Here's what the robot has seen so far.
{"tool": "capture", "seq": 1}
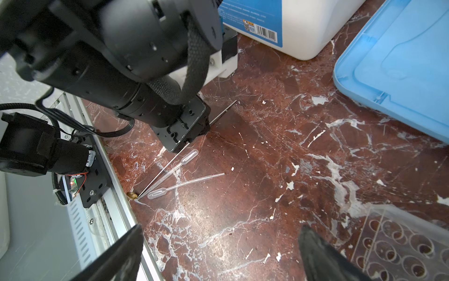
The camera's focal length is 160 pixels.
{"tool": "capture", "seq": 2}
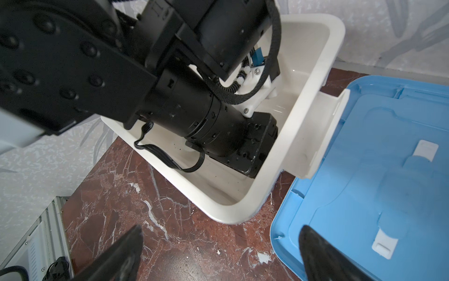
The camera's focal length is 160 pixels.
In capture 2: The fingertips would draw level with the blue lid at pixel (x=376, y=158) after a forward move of 0.141 m.
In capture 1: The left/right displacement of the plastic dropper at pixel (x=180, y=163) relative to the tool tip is 0.063 m left.
